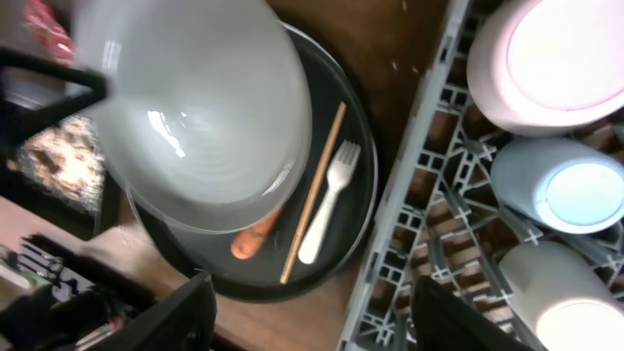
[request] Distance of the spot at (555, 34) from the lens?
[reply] 0.212 m
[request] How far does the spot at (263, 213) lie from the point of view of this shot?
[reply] 0.237 m
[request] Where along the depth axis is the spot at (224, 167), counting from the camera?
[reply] 0.240 m
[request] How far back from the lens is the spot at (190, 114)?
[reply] 0.237 m
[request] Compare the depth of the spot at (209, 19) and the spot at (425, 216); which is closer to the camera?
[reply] the spot at (209, 19)
